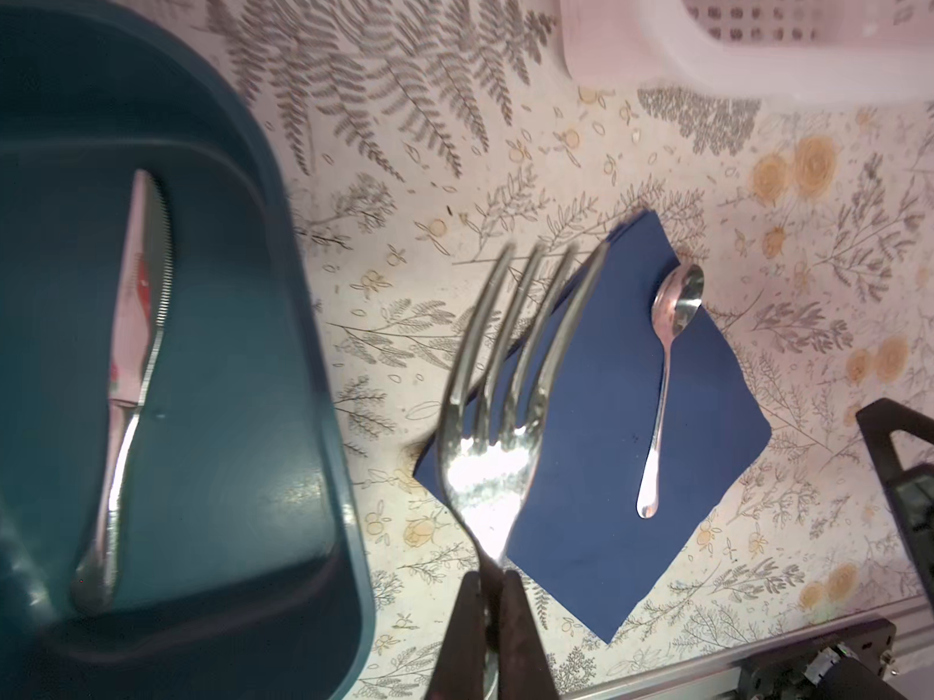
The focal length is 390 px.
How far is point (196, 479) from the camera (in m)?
0.188
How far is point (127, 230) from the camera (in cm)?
16.2
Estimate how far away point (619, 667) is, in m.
0.306
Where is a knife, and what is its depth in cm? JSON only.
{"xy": [147, 249], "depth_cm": 16.5}
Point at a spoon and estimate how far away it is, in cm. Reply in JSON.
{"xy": [677, 302], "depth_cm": 24.0}
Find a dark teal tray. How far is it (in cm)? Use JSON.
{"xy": [82, 98], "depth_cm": 13.7}
